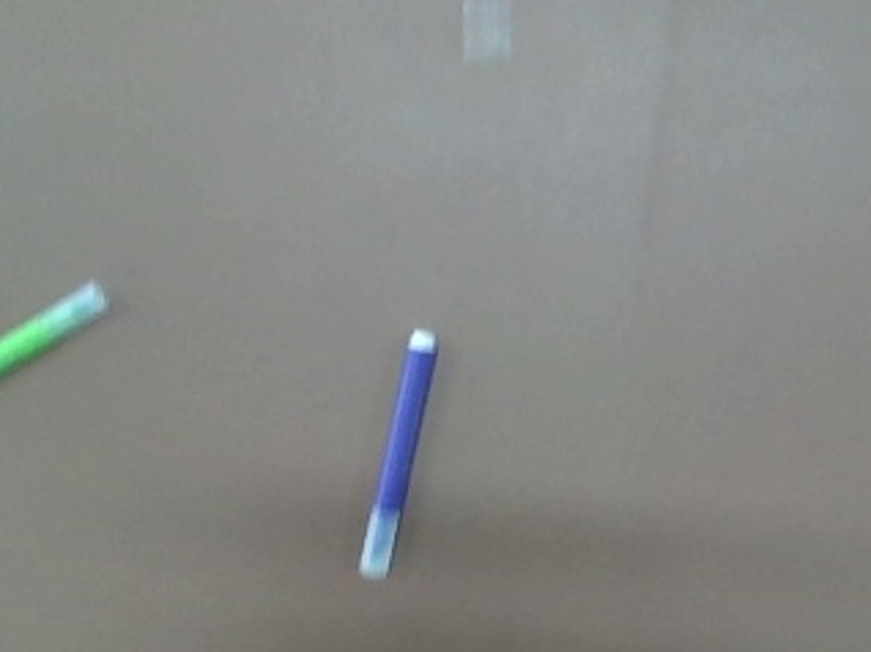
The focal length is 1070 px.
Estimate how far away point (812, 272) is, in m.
0.55
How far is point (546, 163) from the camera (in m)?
0.55
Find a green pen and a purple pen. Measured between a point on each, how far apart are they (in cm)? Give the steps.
Green pen: at (83, 305), depth ~ 56.8 cm
Purple pen: at (417, 360), depth ~ 56.2 cm
Difference across the image ~ 18.3 cm
Depth difference = 56.8 - 56.2 = 0.6 cm
Straight-line distance = sqrt(difference across the image**2 + depth difference**2) = sqrt(18.3**2 + 0.6**2) = 18.3 cm
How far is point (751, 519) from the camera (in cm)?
56.7
